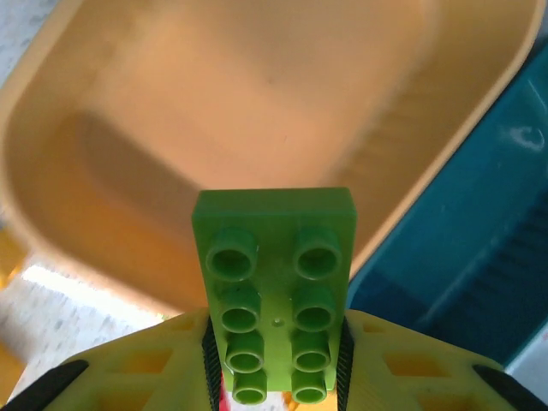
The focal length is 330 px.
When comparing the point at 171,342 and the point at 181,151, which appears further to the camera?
the point at 181,151

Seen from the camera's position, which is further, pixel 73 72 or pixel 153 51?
pixel 153 51

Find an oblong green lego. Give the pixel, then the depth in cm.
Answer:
[274,291], 7.4 cm

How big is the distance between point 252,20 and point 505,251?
0.883 feet

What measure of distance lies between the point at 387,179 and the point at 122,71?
5.97 inches

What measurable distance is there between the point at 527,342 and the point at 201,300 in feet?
0.772

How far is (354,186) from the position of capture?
0.205 m

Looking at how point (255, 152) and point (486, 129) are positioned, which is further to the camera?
point (486, 129)

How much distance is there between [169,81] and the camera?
0.586 ft

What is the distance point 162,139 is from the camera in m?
0.186

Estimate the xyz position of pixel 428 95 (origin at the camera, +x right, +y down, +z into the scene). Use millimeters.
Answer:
(90, -64, 194)

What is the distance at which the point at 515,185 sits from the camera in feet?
0.899

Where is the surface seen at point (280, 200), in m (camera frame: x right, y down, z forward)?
(0.001, -0.001, 0.068)

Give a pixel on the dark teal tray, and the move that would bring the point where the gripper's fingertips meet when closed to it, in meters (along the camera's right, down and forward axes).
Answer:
(480, 214), offset (0.170, -0.026, 0.180)

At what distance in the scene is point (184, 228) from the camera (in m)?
0.203

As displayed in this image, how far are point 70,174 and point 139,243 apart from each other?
4.8 cm

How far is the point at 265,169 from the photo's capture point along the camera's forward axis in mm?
208

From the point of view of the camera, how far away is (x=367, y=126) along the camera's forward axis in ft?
0.707

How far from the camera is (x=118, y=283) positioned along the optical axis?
0.140m
